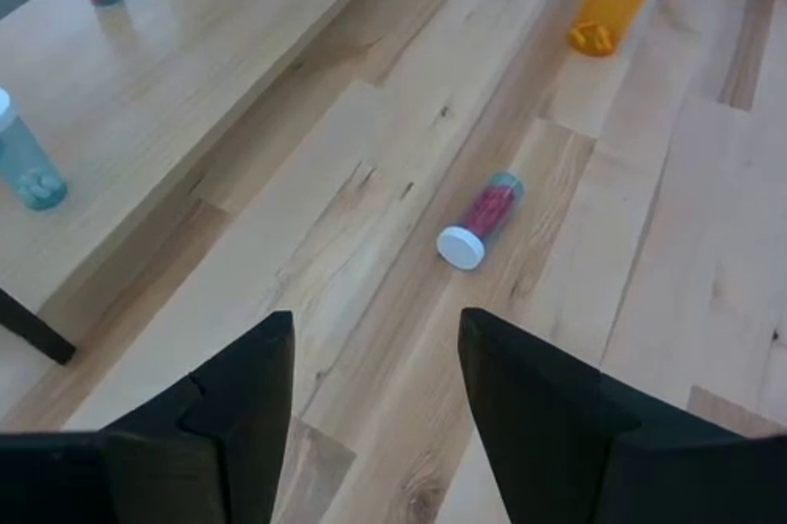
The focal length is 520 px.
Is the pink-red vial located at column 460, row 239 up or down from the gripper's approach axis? down
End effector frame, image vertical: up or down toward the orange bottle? up
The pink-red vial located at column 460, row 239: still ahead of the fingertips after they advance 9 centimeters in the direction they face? yes
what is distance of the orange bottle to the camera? 37.9 centimeters
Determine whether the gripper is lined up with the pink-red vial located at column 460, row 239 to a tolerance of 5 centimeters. no
